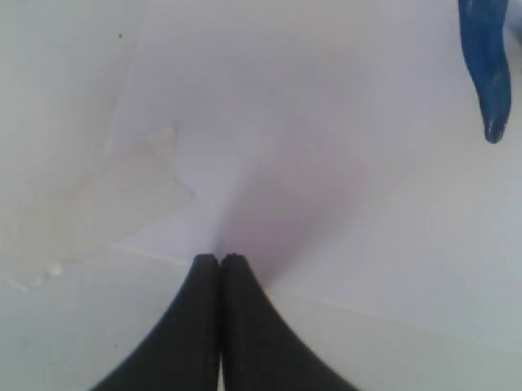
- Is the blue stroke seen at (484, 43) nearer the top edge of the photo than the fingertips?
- yes
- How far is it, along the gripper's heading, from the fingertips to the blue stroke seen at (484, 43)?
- 58 millimetres
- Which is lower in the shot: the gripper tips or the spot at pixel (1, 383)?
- the spot at pixel (1, 383)
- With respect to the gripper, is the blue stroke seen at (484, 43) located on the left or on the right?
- right
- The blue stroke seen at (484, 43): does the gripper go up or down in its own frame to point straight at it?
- up
